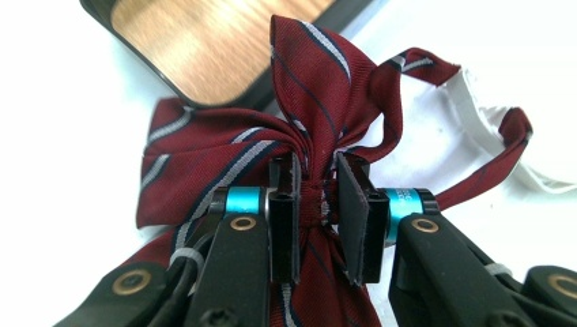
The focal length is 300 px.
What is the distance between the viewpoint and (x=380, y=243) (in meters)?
0.076

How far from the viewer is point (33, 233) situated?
0.139 metres

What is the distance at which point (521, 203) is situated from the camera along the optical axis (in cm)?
13.9

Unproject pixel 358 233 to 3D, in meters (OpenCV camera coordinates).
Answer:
(0.018, 0.018, 0.076)

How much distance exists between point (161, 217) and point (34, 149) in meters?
0.093

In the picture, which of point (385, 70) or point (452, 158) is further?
point (452, 158)

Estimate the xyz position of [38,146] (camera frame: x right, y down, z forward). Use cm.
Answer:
(-12.7, -0.9, 14.8)

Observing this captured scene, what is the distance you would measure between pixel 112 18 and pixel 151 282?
151 millimetres

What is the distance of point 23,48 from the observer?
0.161 metres

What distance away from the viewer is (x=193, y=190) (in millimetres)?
103

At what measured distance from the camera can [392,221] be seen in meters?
0.077

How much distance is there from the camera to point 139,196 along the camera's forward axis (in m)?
0.131

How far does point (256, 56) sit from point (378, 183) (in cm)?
8.6

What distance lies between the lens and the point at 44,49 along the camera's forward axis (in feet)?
0.526

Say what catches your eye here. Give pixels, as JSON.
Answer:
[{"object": "dark red striped bow tie", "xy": [272, 145]}]

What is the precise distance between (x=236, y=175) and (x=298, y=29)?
50mm

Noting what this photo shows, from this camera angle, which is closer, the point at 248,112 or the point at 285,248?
the point at 285,248

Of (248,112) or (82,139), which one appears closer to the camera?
(248,112)
